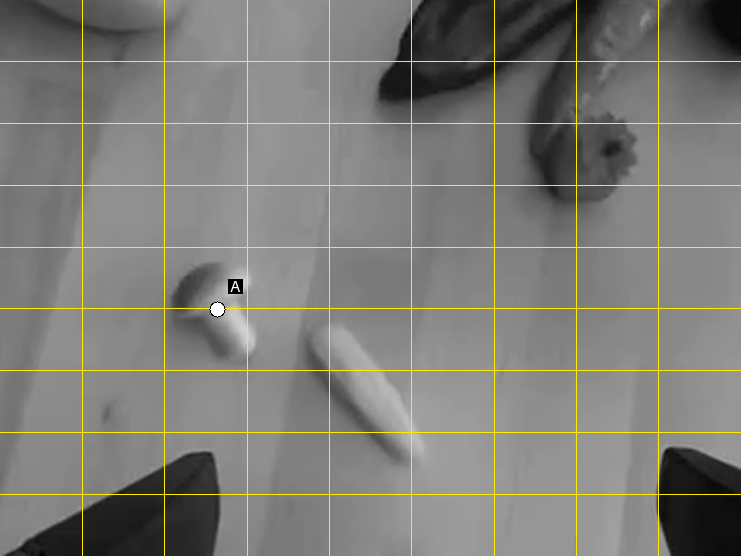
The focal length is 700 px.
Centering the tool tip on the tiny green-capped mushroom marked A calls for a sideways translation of 6 cm to the left.
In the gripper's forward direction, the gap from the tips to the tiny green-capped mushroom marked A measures 15 cm.
